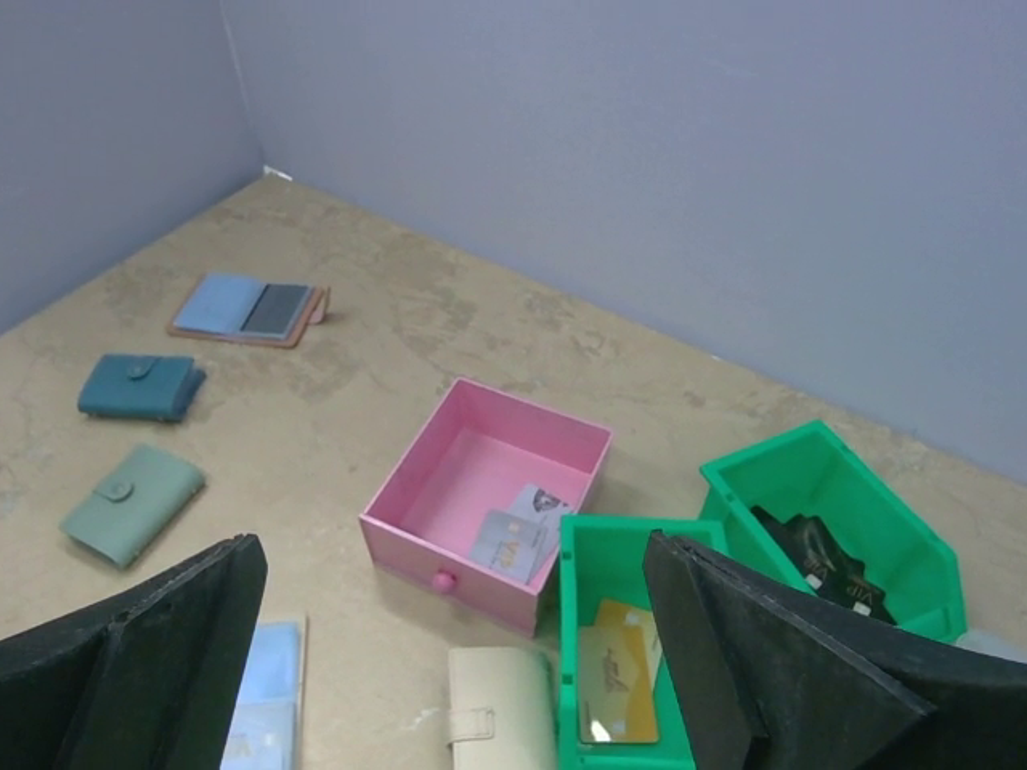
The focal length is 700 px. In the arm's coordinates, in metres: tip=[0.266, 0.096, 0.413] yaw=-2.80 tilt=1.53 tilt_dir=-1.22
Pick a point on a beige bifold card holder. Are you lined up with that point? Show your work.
Beige bifold card holder: pixel (501, 730)
Spot straight below the gripper: below the picture
Gap right in the picture: about 0.012 m
Gap up in the picture: about 0.097 m
Picture right, in the arm's axes = (cos(yaw), sin(yaw)) = (cos(-2.80), sin(-2.80)) = (-0.942, -0.335)
Picture up, in the arm's axes = (-sin(yaw), cos(yaw)) = (0.335, -0.942)
Move = gap right * picture right + gap up * picture up = 0.012 * (-0.942, -0.335) + 0.097 * (0.335, -0.942) = (0.021, -0.095) m
Goal = tip + move = (0.266, 0.096) + (0.021, -0.095) = (0.287, 0.001) m
Length of the move = sqrt(0.021^2 + (-0.095)^2) = 0.097 m
Lined up (within 0.02 m)? 0.097 >= 0.02, so no
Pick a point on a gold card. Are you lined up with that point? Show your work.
Gold card: pixel (615, 688)
Spot straight below the gripper: below the picture
Gap right in the picture: about 0.098 m
Gap up in the picture: about 0.134 m
Picture right, in the arm's axes = (cos(yaw), sin(yaw)) = (cos(-2.80), sin(-2.80)) = (-0.942, -0.335)
Picture up, in the arm's axes = (-sin(yaw), cos(yaw)) = (0.335, -0.942)
Move = gap right * picture right + gap up * picture up = 0.098 * (-0.942, -0.335) + 0.134 * (0.335, -0.942) = (-0.047, -0.159) m
Goal = tip + move = (0.266, 0.096) + (-0.047, -0.159) = (0.219, -0.063) m
Length of the move = sqrt((-0.047)^2 + (-0.159)^2) = 0.166 m
Lined up (within 0.02 m)? 0.166 >= 0.02, so no
